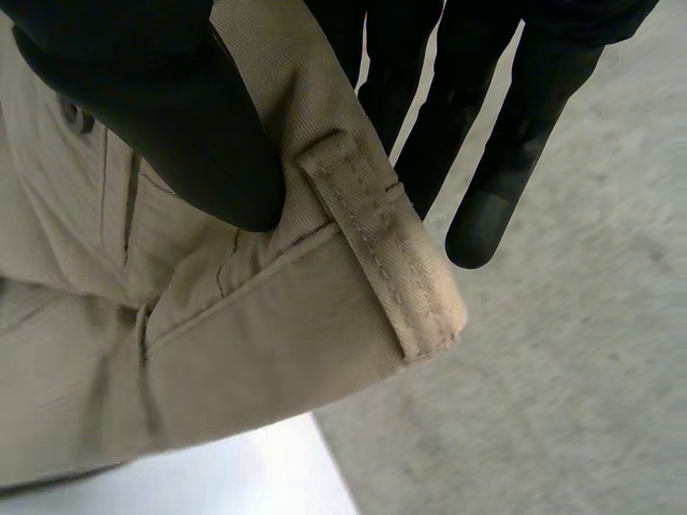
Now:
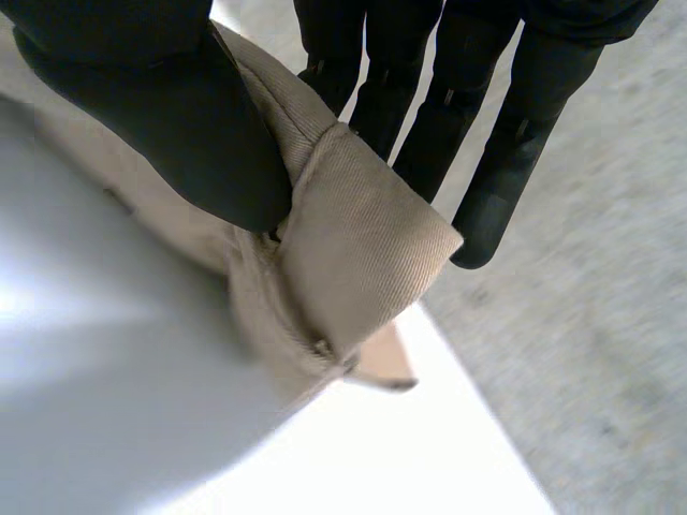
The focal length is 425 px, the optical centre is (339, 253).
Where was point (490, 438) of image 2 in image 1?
[317, 475]
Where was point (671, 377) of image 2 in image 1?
[446, 435]
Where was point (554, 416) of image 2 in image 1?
[373, 461]
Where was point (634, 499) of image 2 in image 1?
out of view
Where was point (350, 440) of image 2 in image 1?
[168, 476]
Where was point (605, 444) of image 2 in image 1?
[405, 483]
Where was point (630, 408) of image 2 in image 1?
[421, 457]
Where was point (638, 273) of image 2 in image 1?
[432, 358]
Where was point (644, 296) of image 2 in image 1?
[434, 376]
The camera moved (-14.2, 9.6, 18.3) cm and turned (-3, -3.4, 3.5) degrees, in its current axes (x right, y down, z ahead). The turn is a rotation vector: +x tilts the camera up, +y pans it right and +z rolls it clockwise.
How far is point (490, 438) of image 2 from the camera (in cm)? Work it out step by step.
Same point in image 1: (317, 475)
Lens distortion: small
Without the rotation = (317, 475) rotated by (3, 3.4, -3.5) degrees = (355, 447)
Disparity in x = 355 - 490 = -135 px
Pixels from centre = 355 - 339 = 16 px
Depth = (focal length · move right - pixels from centre · move ahead) / disparity = (425 · (-14.2) - 16 · 18.3) / (-135) = (-6035 - 292.8) / (-135) = -6327.8 / (-135) = 46.9 cm
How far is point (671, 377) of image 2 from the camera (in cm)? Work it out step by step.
Same point in image 1: (446, 435)
Lens distortion: small
Without the rotation = (446, 435) rotated by (3, 3.4, -3.5) degrees = (481, 405)
Disparity in x = 481 - 671 = -190 px
Pixels from centre = 481 - 339 = 142 px
Depth = (focal length · move right - pixels from centre · move ahead) / disparity = (425 · (-14.2) - 142 · 18.3) / (-190) = (-6035 - 2598.6) / (-190) = -8633.6 / (-190) = 45.4 cm
